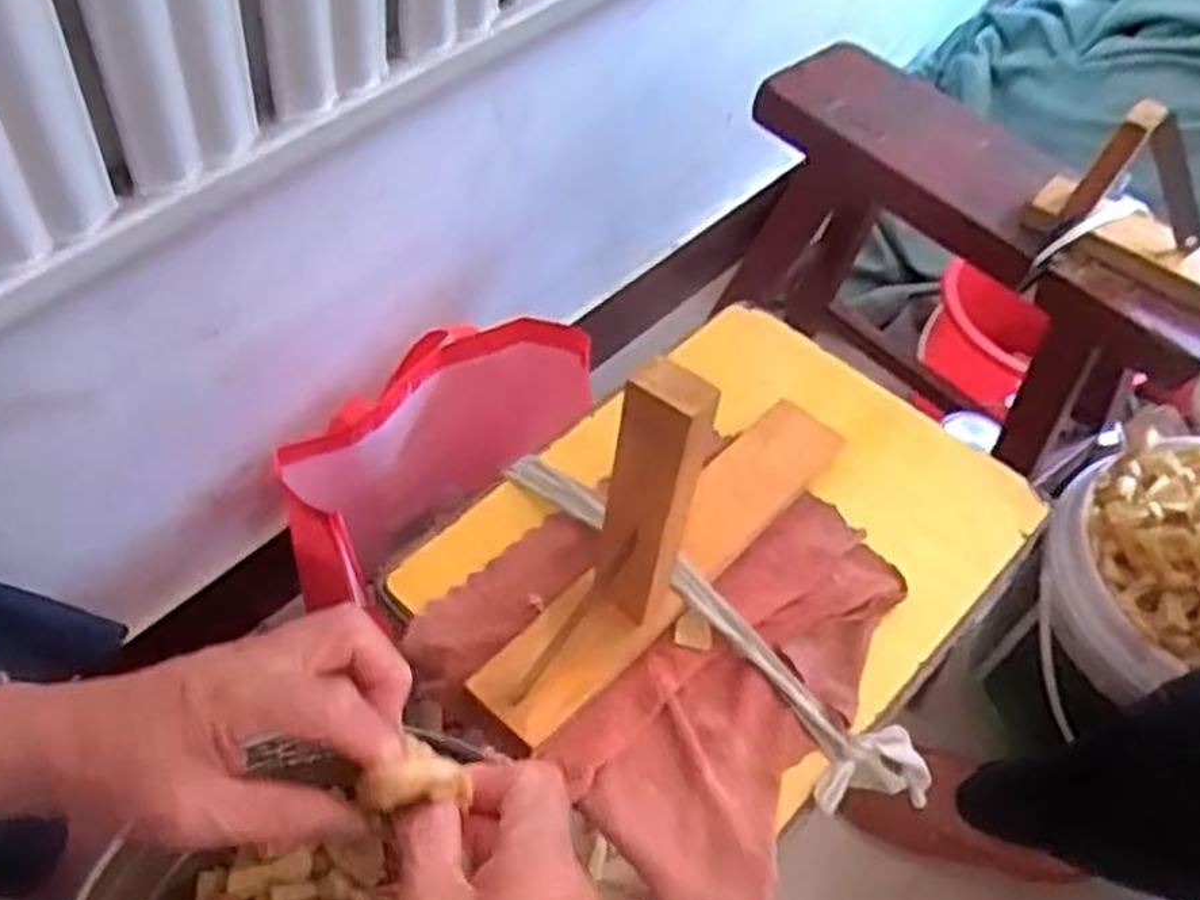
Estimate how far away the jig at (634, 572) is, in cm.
45.2
